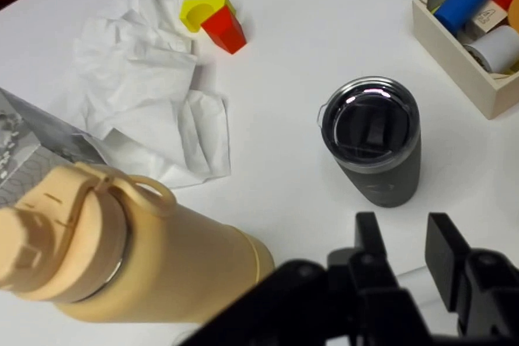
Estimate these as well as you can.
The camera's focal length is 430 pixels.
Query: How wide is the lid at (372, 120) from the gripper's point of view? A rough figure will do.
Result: ~7cm
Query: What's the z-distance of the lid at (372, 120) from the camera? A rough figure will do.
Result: ~31cm
